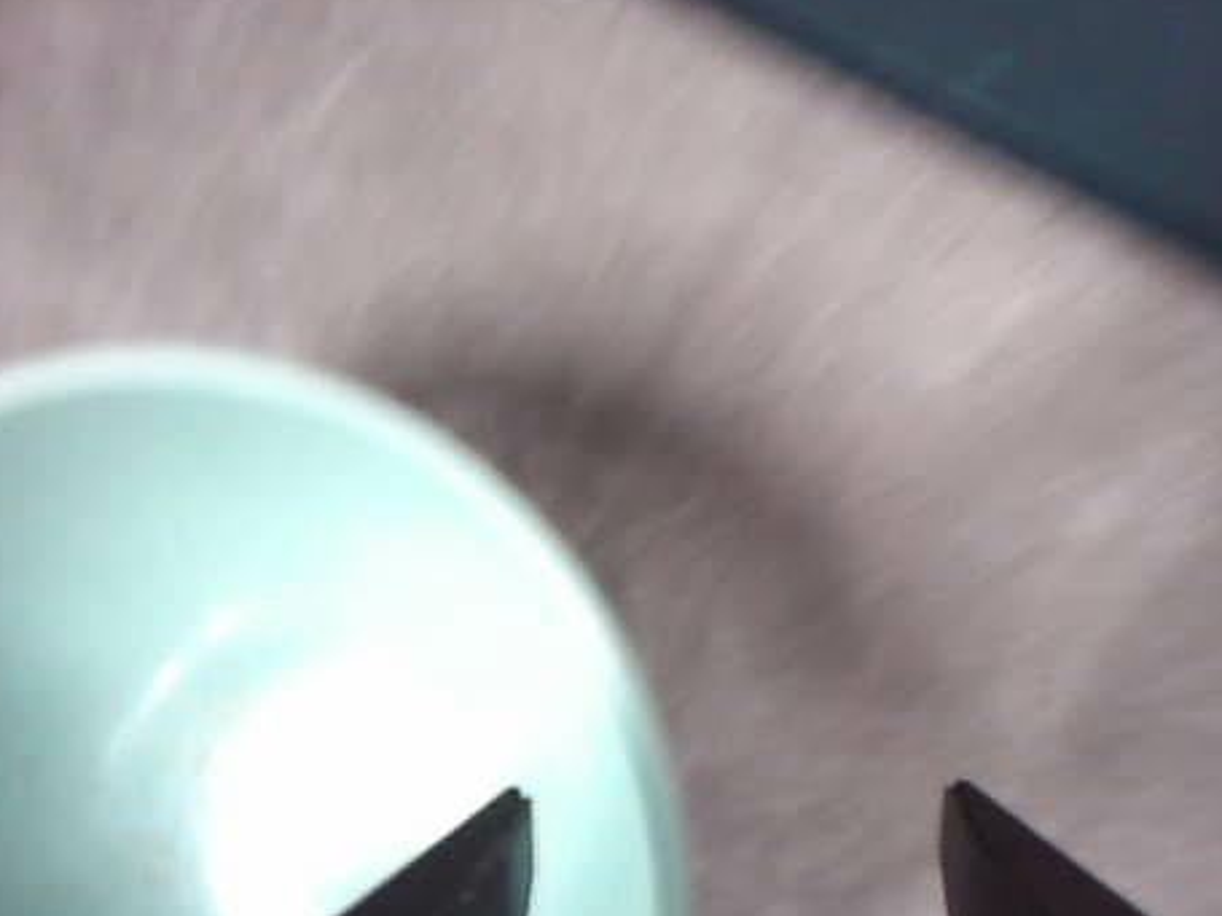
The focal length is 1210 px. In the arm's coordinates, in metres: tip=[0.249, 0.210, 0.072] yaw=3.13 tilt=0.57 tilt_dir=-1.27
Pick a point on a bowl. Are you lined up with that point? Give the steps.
Bowl: pixel (213, 632)
Where the gripper would land: (804, 802)
Gap right in the image ~ -0.085 m
Gap up in the image ~ 0.023 m
Image right, in the arm's axes = (cos(yaw), sin(yaw)) = (cos(3.13), sin(3.13)) = (-1.000, 0.012)
Image up, in the arm's axes = (-sin(yaw), cos(yaw)) = (-0.012, -1.000)
Move = gap right * image right + gap up * image up = -0.085 * (-1.000, 0.012) + 0.023 * (-0.012, -1.000) = (0.085, -0.024) m
New position = tip + move = (0.249, 0.210) + (0.085, -0.024) = (0.334, 0.186) m
Length of the move = sqrt(0.085**2 + (-0.024)**2) = 0.088 m
Lined up (within 0.02 m)? 0.088 >= 0.02, so no
